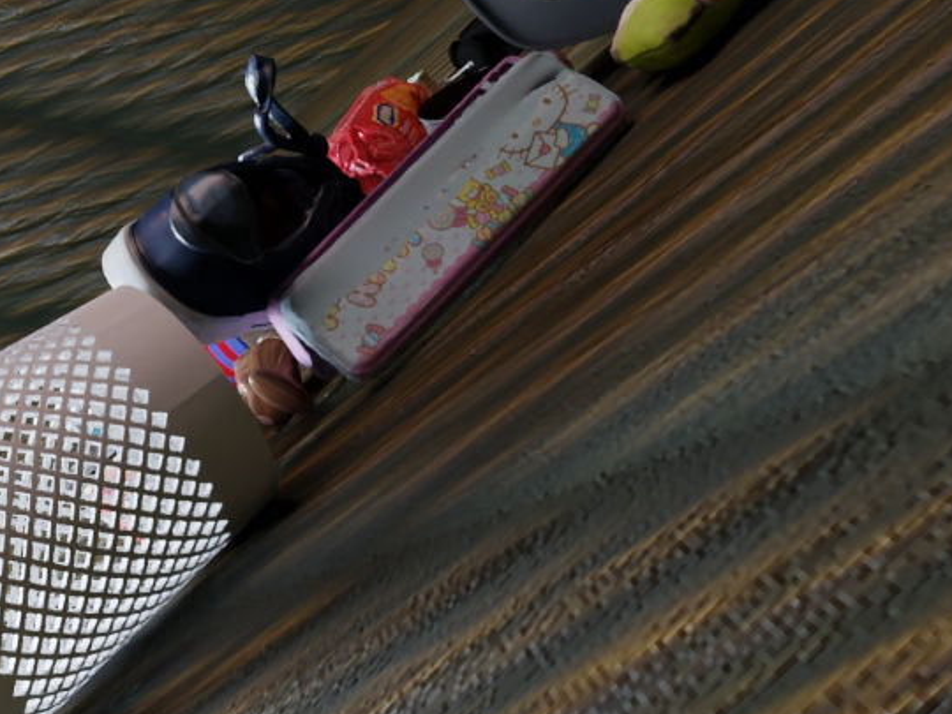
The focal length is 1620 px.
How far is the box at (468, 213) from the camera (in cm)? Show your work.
Opposite edges: (301, 355), (583, 73)
Actual span ~ 21.8 cm
Span in the image = sqrt((583 - 301)**2 + (355 - 73)**2) = 399 px
Depth = focal length * actual span / span in the image = 1620 * 21.8 / 399 = 88.5 cm
